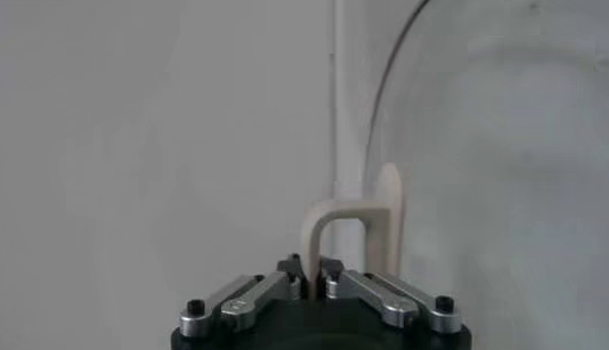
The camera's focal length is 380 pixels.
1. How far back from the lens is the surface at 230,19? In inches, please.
20.7 inches
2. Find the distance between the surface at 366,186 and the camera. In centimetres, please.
42.6 centimetres
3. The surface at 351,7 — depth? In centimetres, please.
44.5 centimetres
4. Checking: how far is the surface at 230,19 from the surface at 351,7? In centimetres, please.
18.0 centimetres
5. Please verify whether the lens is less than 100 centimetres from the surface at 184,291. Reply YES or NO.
YES
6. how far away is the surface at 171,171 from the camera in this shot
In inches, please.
21.5 inches
